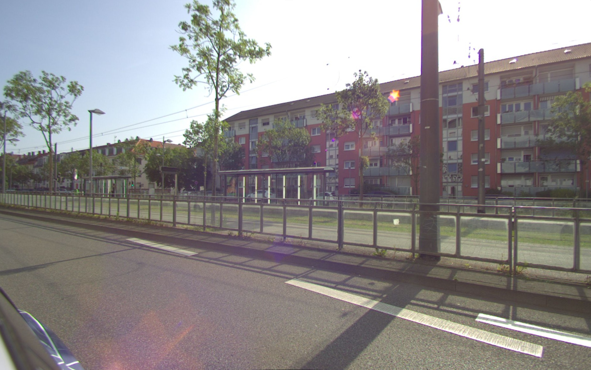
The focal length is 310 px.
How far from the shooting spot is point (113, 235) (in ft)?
31.3

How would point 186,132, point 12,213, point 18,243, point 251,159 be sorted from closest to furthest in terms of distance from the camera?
1. point 18,243
2. point 12,213
3. point 186,132
4. point 251,159

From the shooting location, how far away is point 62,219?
13100mm

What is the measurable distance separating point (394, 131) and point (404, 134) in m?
1.35

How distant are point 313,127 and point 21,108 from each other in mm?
36062

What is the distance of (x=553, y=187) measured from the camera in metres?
32.0

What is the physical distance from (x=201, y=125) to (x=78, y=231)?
59.3 ft

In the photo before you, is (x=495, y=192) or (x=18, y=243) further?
(x=495, y=192)

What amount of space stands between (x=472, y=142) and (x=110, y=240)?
37.8 m

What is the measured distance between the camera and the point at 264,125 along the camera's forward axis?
54.0m

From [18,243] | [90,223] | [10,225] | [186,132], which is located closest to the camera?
[18,243]

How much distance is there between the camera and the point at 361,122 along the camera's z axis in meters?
18.1

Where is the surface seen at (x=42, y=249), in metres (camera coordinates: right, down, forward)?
(-5.92, 1.53, 7.33)

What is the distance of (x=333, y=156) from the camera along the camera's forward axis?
49.0 m

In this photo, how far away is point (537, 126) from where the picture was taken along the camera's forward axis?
32.0m

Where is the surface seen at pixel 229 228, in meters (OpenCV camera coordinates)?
(-1.62, 1.14, 8.17)

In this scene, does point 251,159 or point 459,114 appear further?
point 251,159

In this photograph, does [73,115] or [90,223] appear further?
[73,115]

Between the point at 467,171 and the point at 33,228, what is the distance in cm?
3864

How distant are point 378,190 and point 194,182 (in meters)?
40.9

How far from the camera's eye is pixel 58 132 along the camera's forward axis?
62.8 ft

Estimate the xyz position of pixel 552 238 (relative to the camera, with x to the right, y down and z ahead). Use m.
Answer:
(8.21, 1.67, 9.65)

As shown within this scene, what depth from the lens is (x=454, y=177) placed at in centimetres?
3893
